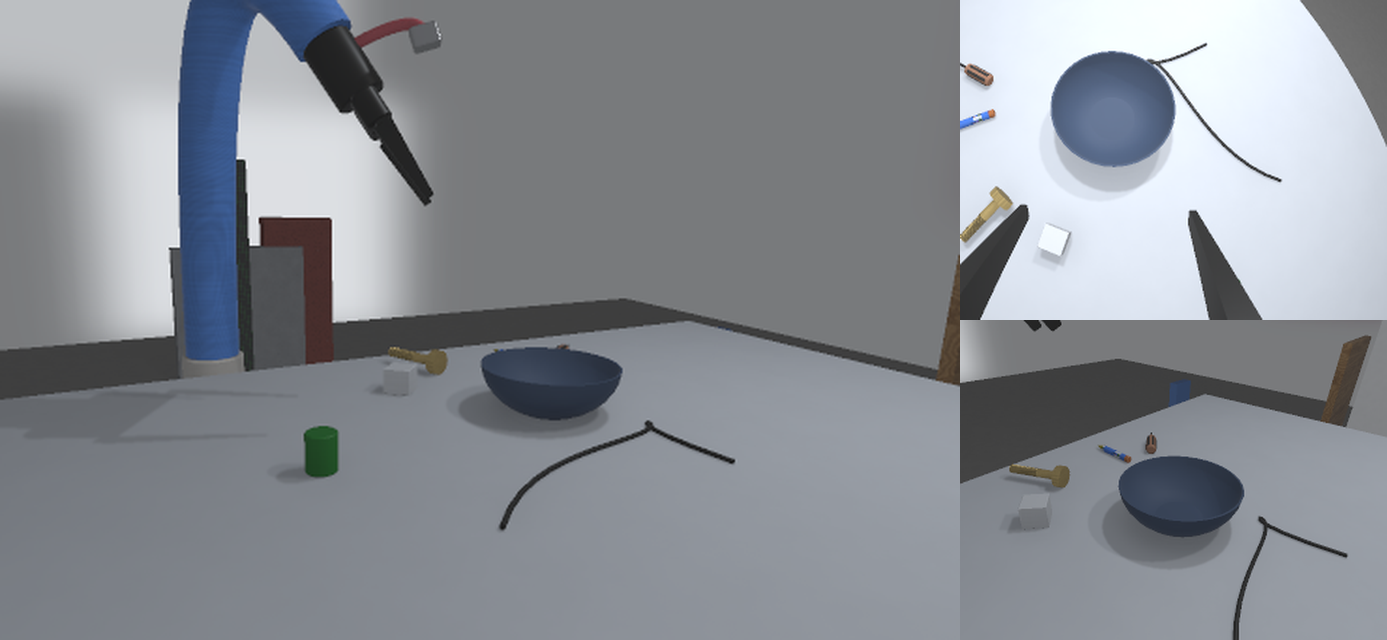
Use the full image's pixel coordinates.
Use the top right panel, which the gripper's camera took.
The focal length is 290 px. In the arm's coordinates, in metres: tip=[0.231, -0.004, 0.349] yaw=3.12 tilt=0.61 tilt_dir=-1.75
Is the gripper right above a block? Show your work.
Block: at (1053, 239)
Spot straight below the gripper: (1104, 218)
Error right in the image ≈ -0.070 m
Error up in the image ≈ -0.035 m
Image right, in the arm's axes = (cos(yaw), sin(yaw)) = (cos(3.12), sin(3.12)) = (-1.000, 0.022)
Image up, in the arm's axes = (-sin(yaw), cos(yaw)) = (-0.022, -1.000)
Move = error right × image right + error up × image up = -0.070 × (-1.000, 0.022) + (-0.035) × (-0.022, -1.000) = (0.071, 0.033) m
Goal = tip + move = (0.231, -0.004) + (0.071, 0.033) = (0.302, 0.029) m
Length of the move = √(0.071² + 0.033²) = 0.078 m
Lined up (within 0.02 m)? 0.078 ≥ 0.02, so no
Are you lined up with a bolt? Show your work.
Bolt: at (988, 212)
Spot straight below the gripper: (1104, 218)
Error right in the image ≈ -0.177 m
Error up in the image ≈ -0.007 m (measured parallel to the ground, though from here the point appears above the landing spot)
Image right, in the arm's axes = (cos(yaw), sin(yaw)) = (cos(3.12), sin(3.12)) = (-1.000, 0.022)
Image up, in the arm's axes = (-sin(yaw), cos(yaw)) = (-0.022, -1.000)
Move = error right × image right + error up × image up = -0.177 × (-1.000, 0.022) + (-0.007) × (-0.022, -1.000) = (0.177, 0.003) m
Goal = tip + move = (0.231, -0.004) + (0.177, 0.003) = (0.408, -0.001) m
Length of the move = √(0.177² + 0.003²) = 0.177 m
Lined up (within 0.02 m)? 0.177 ≥ 0.02, so no
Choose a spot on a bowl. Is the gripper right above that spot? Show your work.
Bowl: at (1113, 108)
Spot straight below the gripper: (1104, 218)
Error right in the image ≈ 0.008 m
Error up in the image ≈ 0.180 m
Image right, in the arm's axes = (cos(yaw), sin(yaw)) = (cos(3.12), sin(3.12)) = (-1.000, 0.022)
Image up, in the arm's axes = (-sin(yaw), cos(yaw)) = (-0.022, -1.000)
Move = error right × image right + error up × image up = 0.008 × (-1.000, 0.022) + 0.180 × (-0.022, -1.000) = (-0.012, -0.180) m
Goal = tip + move = (0.231, -0.004) + (-0.012, -0.180) = (0.219, -0.184) m
Length of the move = √((-0.012)² + (-0.180)²) = 0.180 m
Lined up (within 0.02 m)? 0.180 ≥ 0.02, so no
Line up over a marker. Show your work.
Marker: at (972, 119)
Spot straight below the gripper: (1104, 218)
Error right in the image ≈ -0.234 m
Error up in the image ≈ 0.144 m
Image right, in the arm's axes = (cos(yaw), sin(yaw)) = (cos(3.12), sin(3.12)) = (-1.000, 0.022)
Image up, in the arm's axes = (-sin(yaw), cos(yaw)) = (-0.022, -1.000)
Move = error right × image right + error up × image up = -0.234 × (-1.000, 0.022) + 0.144 × (-0.022, -1.000) = (0.231, -0.149) m
Goal = tip + move = (0.231, -0.004) + (0.231, -0.149) = (0.462, -0.153) m
Length of the move = √(0.231² + (-0.149)²) = 0.275 m
Already lined up (within 0.02 m)? 0.275 ≥ 0.02, so no
